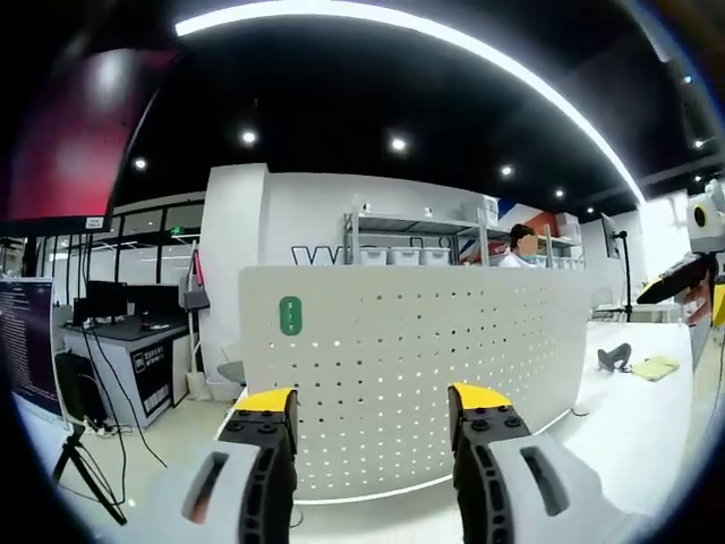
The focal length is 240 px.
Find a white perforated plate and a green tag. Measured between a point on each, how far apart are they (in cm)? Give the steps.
White perforated plate: pixel (431, 351), depth ≈ 29.6 cm
Green tag: pixel (291, 315), depth ≈ 26.0 cm
Difference in the image plane ≈ 17.7 cm
Depth difference = 29.6 - 26.0 = 3.6 cm
Distance = √(difference in the image plane² + depth difference²) = √(17.7² + 3.6²) = 18.1 cm
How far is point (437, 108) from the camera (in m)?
2.043
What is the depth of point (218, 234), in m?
2.150
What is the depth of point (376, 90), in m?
1.836
